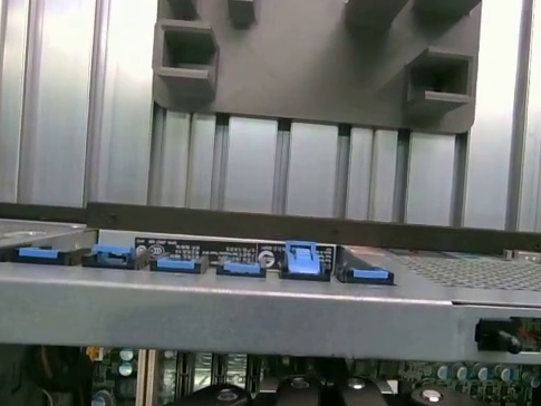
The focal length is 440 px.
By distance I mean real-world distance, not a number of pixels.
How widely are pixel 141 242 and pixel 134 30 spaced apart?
0.134 meters

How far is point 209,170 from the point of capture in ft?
0.937

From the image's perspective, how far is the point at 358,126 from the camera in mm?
289

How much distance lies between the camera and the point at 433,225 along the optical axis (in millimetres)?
271

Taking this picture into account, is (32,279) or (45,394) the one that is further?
(45,394)

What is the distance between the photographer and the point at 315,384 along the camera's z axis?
11.0 centimetres

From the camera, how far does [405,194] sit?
0.288 metres

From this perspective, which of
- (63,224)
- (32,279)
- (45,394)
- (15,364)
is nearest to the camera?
(32,279)

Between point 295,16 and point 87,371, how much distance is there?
0.780 ft

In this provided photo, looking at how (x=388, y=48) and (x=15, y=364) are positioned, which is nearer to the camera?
(x=15, y=364)

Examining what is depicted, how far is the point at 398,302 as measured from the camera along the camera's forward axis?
0.383ft

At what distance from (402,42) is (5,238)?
0.248m

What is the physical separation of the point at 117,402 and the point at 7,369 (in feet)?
0.295

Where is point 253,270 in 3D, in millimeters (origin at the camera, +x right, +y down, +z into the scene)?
(-5, 21, 137)

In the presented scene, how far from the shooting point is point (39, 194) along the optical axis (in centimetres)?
28.2

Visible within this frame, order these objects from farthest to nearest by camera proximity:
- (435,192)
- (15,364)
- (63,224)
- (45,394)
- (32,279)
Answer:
(435,192) → (63,224) → (45,394) → (15,364) → (32,279)

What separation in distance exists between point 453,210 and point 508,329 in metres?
0.183

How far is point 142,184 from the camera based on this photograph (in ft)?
0.930

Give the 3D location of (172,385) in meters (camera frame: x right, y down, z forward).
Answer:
(-0.058, 0.109, 0.263)

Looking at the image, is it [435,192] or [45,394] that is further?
[435,192]

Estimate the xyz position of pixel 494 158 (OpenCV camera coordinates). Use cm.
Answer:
(15.3, -3.0, 29.0)

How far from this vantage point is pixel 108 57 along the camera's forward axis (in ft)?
0.932

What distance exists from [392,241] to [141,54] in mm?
197
